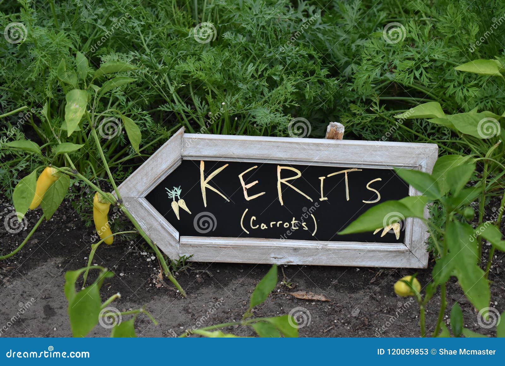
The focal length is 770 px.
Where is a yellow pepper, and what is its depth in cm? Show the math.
Pixel: (102, 219)
Edge pixels: (96, 192), (108, 244)
Span in the image = √((108 − 96)² + (244 − 192)²) = 53 px
True span ≈ 7.5 cm
Depth = focal length × true span ÷ span in the image = 770 × 7.5 ÷ 53 = 109.0 cm
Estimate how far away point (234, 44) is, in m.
1.162
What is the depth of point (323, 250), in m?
1.091
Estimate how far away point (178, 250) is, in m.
1.090
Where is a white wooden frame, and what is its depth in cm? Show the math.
Pixel: (280, 156)
Edge pixels: (118, 189), (426, 209)
Span in the image = √((426 − 118)² + (209 − 189)²) = 309 px
True span ≈ 43.2 cm
Depth = focal length × true span ÷ span in the image = 770 × 43.2 ÷ 309 = 107.7 cm
